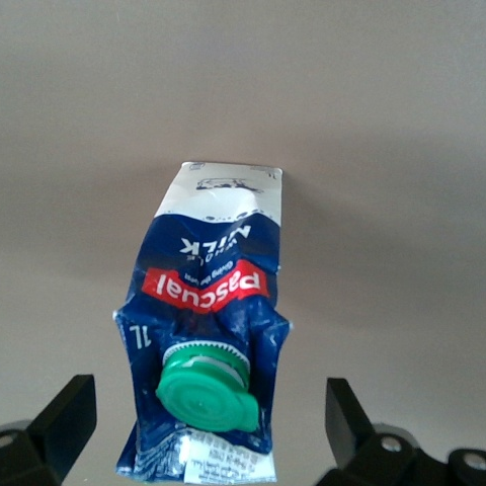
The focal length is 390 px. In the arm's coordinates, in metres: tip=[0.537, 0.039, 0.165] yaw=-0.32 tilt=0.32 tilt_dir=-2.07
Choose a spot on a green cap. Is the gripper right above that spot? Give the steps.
Green cap: at (206, 388)
Spot straight below the gripper: (214, 387)
Offset right in the image ≈ 0.001 m
Offset up in the image ≈ 0.029 m
Image right, in the arm's axes = (cos(yaw), sin(yaw)) = (cos(-0.32), sin(-0.32)) = (0.949, -0.315)
Image up, in the arm's axes = (-sin(yaw), cos(yaw)) = (0.315, 0.949)
Move = offset right × image right + offset up × image up = 0.001 × (0.949, -0.315) + 0.029 × (0.315, 0.949) = (0.010, 0.027) m
New position = tip + move = (0.537, 0.039) + (0.010, 0.027) = (0.547, 0.066) m
Distance to move = √(0.010² + 0.027²) = 0.029 m
Lined up (within 0.02 m)? 0.029 ≥ 0.02, so no
